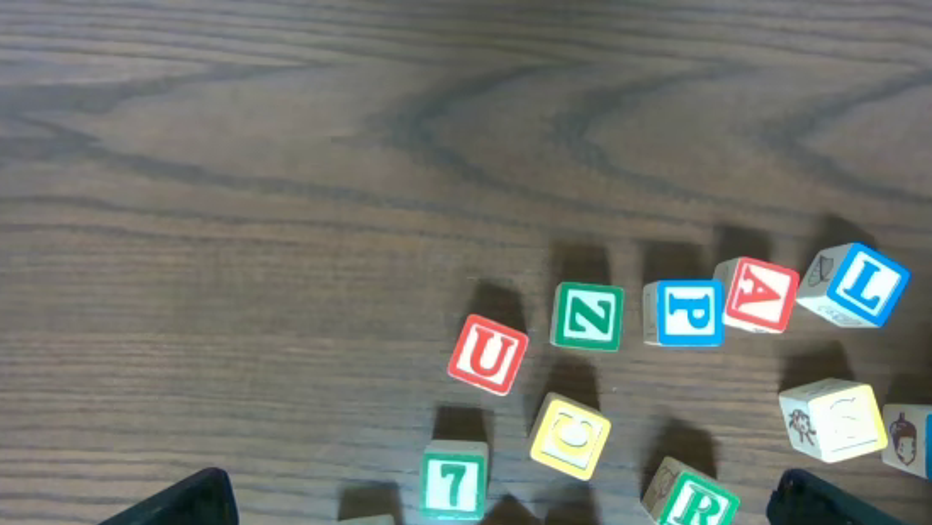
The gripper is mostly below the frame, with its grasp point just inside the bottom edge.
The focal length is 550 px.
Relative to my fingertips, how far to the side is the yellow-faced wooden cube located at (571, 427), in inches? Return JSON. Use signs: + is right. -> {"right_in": 1.4}
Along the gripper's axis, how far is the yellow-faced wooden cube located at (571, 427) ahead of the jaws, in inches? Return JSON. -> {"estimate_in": 5.2}
